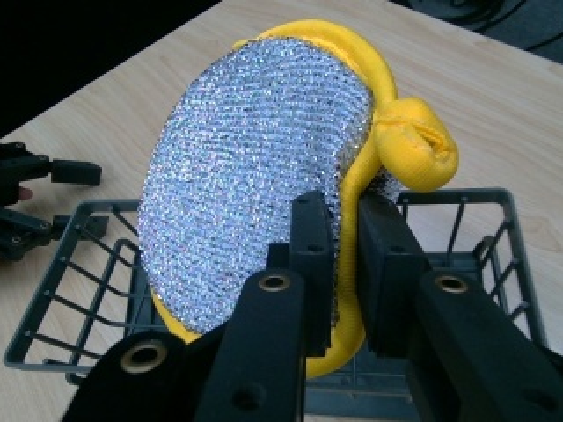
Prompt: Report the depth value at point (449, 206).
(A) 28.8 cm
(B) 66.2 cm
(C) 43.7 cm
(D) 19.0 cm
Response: (A) 28.8 cm

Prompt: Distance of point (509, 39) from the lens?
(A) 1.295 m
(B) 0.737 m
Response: (A) 1.295 m

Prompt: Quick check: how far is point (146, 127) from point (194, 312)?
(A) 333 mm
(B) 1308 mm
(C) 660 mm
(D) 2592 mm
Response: (A) 333 mm

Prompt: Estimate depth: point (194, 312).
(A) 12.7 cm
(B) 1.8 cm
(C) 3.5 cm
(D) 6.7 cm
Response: (A) 12.7 cm

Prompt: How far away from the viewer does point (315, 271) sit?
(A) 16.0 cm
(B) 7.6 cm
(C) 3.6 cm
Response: (B) 7.6 cm

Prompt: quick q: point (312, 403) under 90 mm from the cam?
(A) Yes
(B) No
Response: (B) No

